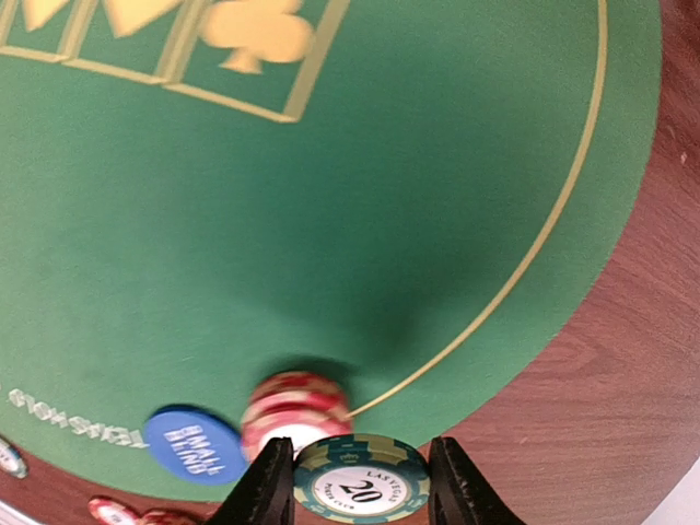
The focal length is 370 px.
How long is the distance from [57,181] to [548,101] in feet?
0.590

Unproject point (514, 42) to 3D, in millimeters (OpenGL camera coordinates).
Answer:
(54, 75, -104)

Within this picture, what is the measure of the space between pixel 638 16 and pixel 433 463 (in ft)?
0.609

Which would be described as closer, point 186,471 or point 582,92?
point 582,92

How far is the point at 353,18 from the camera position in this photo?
99mm

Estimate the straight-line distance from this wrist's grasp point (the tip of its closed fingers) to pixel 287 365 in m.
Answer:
0.051

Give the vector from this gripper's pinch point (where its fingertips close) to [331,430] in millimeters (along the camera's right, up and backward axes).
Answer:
(-10, -7, -32)

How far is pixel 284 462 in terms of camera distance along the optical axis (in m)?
0.085

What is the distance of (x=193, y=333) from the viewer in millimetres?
126

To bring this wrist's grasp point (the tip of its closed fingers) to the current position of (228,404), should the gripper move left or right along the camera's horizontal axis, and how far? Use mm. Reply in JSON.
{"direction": "left", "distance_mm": 53}

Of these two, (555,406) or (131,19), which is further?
(555,406)

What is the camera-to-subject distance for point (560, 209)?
12.4cm

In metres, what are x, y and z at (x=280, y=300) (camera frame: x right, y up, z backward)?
(-0.026, -0.014, -0.125)

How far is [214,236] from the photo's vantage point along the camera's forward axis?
11.6 centimetres

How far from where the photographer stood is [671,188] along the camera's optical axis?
12.8cm

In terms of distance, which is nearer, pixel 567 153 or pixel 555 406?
pixel 567 153

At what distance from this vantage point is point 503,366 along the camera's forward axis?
14.3 centimetres

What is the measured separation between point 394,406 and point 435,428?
0.025m

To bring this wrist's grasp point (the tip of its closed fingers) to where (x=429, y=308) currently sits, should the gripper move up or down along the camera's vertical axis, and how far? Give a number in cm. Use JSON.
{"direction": "up", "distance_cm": 3.7}

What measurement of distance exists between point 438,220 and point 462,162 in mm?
21

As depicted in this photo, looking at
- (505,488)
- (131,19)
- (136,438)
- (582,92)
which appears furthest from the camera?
(505,488)

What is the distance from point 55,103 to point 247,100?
76mm

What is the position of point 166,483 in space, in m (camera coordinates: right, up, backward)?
(-0.097, -0.116, -0.150)

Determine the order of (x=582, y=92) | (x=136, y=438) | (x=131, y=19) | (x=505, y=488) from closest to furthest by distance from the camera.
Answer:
1. (x=131, y=19)
2. (x=582, y=92)
3. (x=136, y=438)
4. (x=505, y=488)

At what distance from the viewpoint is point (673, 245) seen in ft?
0.451

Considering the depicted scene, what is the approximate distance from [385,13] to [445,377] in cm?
13.4

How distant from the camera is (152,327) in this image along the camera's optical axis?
12.4 cm
